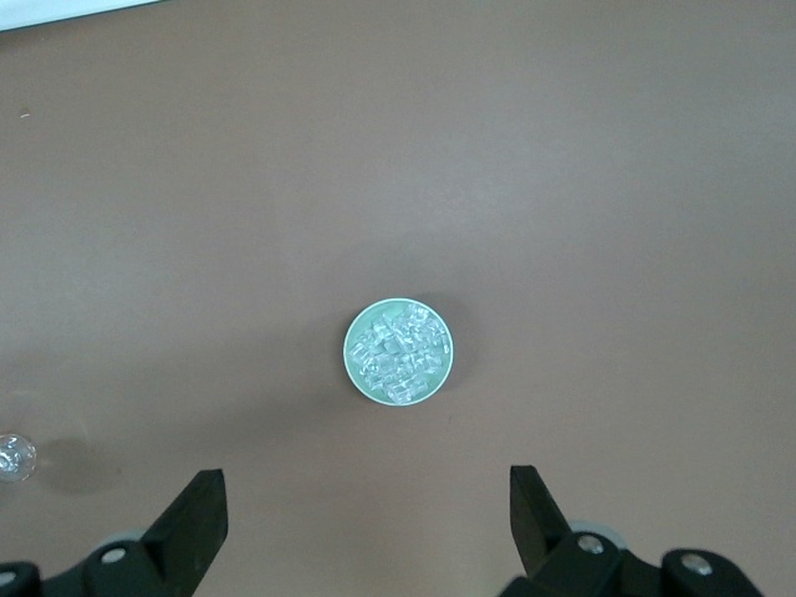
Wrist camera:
Input: Distance from the jaw tips to the green bowl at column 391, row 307 along the approach axis? No need to be exact.
Output: roughly 429 mm
Input: What is the two-direction offset between the gripper axis and the green bowl? No need to be exact.
Output: 3 mm right, 1 mm up
